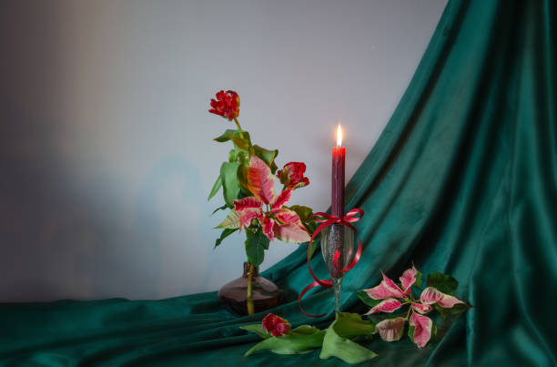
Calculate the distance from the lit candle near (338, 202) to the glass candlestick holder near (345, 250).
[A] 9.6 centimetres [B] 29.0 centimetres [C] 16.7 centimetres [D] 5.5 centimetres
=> [A] 9.6 centimetres
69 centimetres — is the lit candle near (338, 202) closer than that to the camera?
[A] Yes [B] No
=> [B] No
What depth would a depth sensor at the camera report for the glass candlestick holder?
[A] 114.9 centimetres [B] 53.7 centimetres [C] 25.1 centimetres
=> [A] 114.9 centimetres
